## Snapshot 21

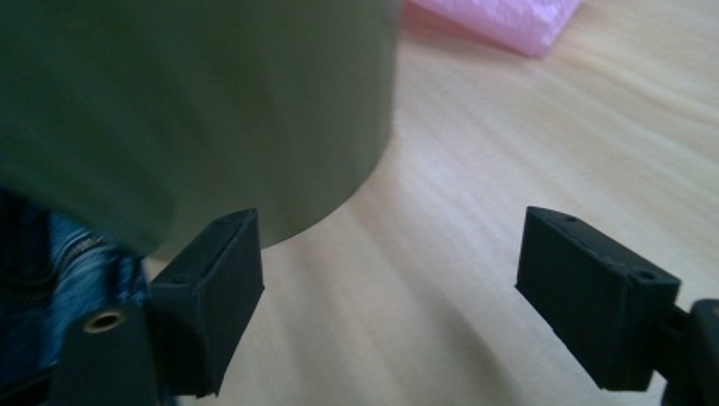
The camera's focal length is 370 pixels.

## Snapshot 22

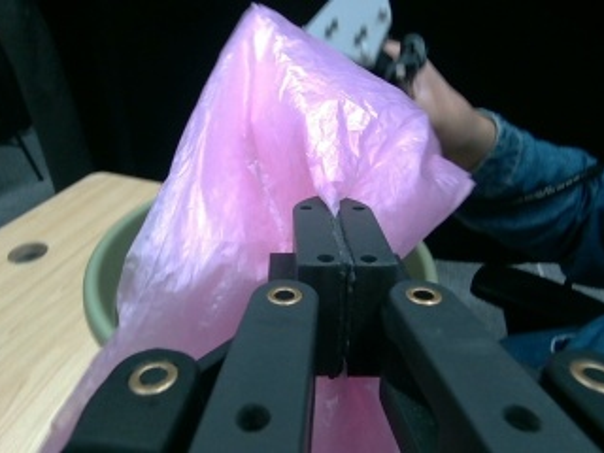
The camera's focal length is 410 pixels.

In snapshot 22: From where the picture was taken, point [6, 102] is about 1813 mm away.
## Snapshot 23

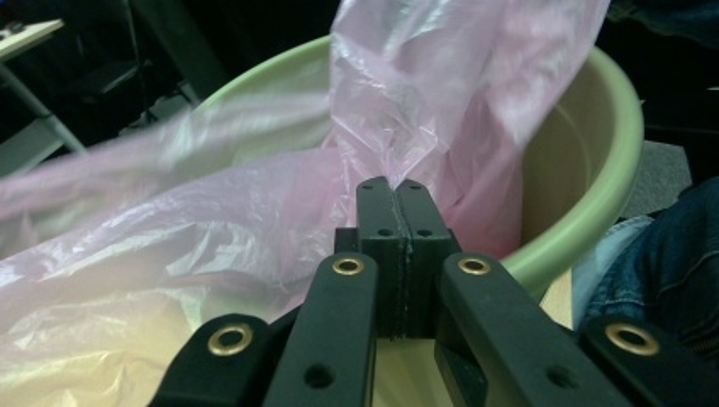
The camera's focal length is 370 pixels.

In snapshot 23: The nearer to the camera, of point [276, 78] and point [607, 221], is point [607, 221].
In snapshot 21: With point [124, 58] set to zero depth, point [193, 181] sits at 34 mm.
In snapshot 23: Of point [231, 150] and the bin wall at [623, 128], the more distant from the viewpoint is point [231, 150].
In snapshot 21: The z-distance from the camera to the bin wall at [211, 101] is 96 mm.
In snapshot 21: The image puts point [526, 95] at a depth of 180 mm.
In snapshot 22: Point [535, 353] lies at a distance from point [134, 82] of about 1403 mm.
